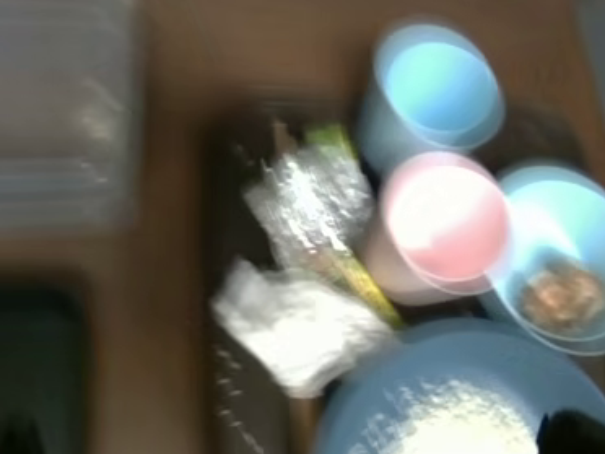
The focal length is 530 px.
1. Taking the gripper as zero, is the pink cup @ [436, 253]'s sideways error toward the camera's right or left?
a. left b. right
b
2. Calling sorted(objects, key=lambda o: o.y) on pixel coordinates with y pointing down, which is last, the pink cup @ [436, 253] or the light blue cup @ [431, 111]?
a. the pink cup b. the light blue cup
a
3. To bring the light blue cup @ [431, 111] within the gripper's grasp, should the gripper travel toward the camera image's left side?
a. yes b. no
b
